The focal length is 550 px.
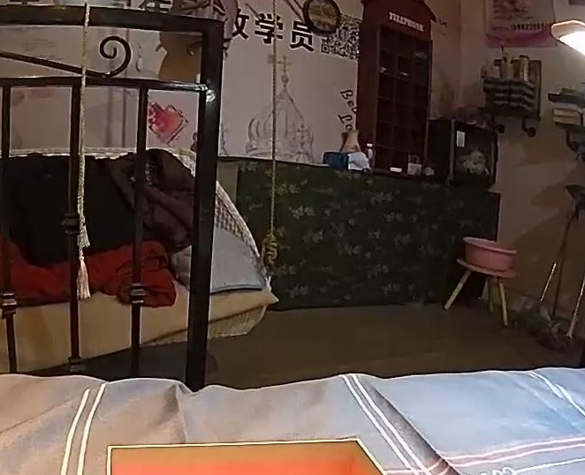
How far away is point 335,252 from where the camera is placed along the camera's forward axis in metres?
2.795

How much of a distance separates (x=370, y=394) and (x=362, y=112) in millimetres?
2859

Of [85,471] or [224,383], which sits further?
[224,383]

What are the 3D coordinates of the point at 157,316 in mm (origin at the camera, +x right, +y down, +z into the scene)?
(-362, 210, 1422)

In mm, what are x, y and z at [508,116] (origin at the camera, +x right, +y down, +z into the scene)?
(1451, -876, 3410)

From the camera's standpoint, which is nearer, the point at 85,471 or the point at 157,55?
the point at 85,471

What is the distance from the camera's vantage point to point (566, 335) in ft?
8.928

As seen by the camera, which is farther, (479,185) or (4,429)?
(479,185)

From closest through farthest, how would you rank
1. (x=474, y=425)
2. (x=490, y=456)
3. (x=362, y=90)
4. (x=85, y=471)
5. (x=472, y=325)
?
(x=85, y=471) < (x=490, y=456) < (x=474, y=425) < (x=472, y=325) < (x=362, y=90)

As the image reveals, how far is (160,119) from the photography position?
8.722 ft

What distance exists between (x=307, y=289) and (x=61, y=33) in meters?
1.775

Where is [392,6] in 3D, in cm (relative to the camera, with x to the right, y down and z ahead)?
(67.6, -149.8, 321.9)

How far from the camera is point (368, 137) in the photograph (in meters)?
3.241

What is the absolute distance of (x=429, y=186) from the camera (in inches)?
122.67

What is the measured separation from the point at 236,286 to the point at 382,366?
2.749ft

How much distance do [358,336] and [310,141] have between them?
123.8 cm

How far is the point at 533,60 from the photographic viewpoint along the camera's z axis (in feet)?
10.414

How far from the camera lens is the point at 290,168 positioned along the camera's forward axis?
263.0 centimetres

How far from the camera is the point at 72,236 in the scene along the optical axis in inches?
33.18

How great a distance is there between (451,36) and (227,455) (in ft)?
12.425

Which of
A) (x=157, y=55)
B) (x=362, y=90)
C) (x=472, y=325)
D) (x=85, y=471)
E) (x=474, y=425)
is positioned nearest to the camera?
(x=85, y=471)

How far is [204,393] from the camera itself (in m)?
0.552

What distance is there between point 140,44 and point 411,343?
1.949 meters
